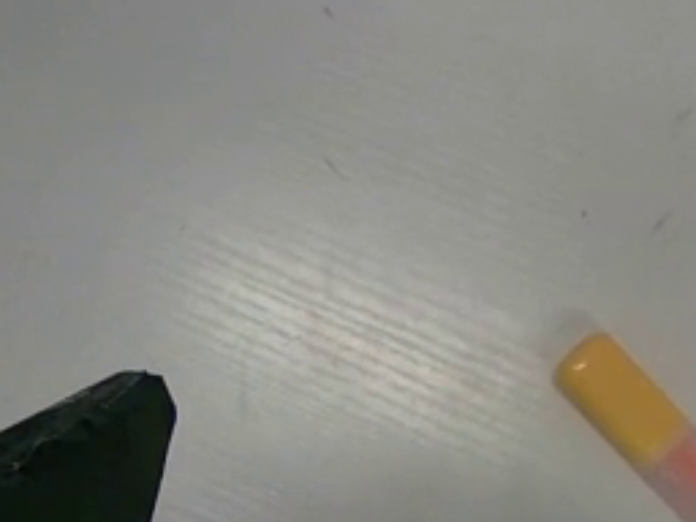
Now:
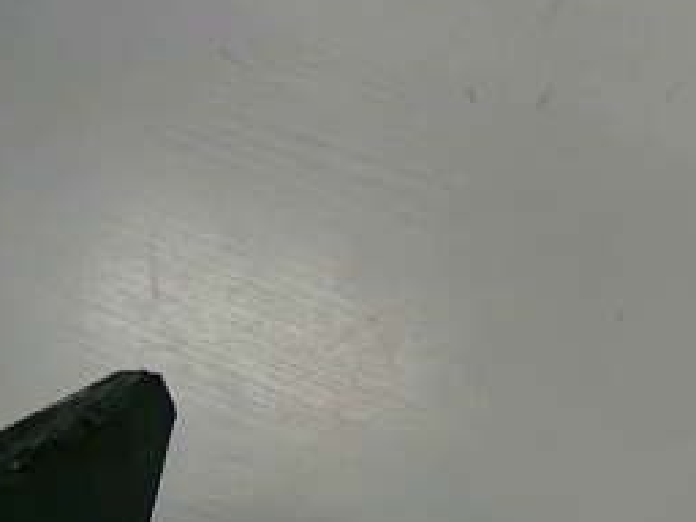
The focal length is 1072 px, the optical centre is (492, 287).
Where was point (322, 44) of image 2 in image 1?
[433, 156]
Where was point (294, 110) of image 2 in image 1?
[401, 225]
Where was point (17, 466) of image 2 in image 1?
on the gripper
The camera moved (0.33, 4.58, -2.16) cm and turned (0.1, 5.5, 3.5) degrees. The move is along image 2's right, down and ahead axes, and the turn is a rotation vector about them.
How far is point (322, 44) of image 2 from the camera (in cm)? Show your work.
Same point in image 1: (433, 156)
Lens distortion: small
Without the rotation = (433, 156) rotated by (-0.1, -5.5, -3.5) degrees = (321, 164)
Parallax in y = 164 - 44 = 120 px
Pixels from centre = 164 - 287 = -123 px
Depth = (focal length * move down - pixels from centre * move ahead) / parallax = (1072 * 4.58 - (-123) * (-2.16)) / 120 = (4909.76 - 265.68) / 120 = 4644.08 / 120 = 38.7 cm
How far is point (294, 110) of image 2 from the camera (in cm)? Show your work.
Same point in image 1: (401, 225)
Lens distortion: small
Without the rotation = (401, 225) rotated by (-0.1, -5.5, -3.5) degrees = (293, 235)
Parallax in y = 235 - 110 = 125 px
Pixels from centre = 235 - 287 = -52 px
Depth = (focal length * move down - pixels from centre * move ahead) / parallax = (1072 * 4.58 - (-52) * (-2.16)) / 125 = (4909.76 - 112.32) / 125 = 4797.44 / 125 = 38.4 cm
